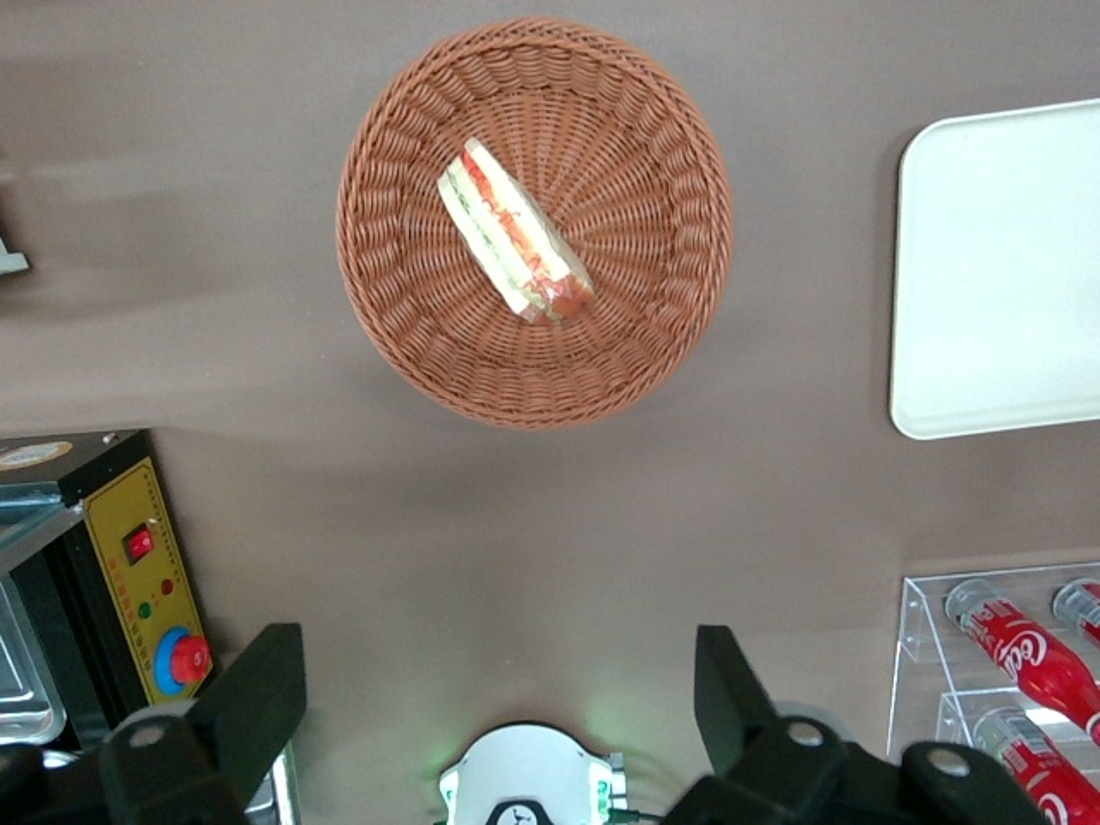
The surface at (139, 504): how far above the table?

0.045 m

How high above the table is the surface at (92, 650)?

0.133 m

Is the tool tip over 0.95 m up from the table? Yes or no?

no

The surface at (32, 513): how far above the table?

0.126 m

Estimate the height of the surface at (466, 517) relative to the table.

0.000 m

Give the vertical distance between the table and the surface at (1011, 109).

0.000 m

